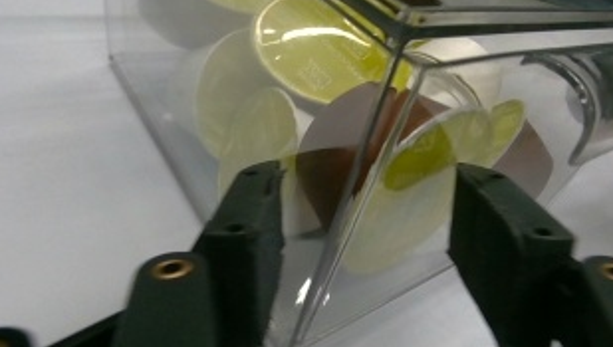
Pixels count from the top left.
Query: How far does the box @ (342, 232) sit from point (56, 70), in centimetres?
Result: Approximately 20.5 centimetres.
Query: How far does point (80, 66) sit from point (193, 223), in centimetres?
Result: Approximately 12.3 centimetres.
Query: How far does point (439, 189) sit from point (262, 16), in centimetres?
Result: Approximately 5.7 centimetres.
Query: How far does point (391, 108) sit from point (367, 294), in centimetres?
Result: Approximately 8.0 centimetres.
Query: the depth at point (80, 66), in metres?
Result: 0.233 metres or so.
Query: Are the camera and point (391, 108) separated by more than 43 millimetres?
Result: yes
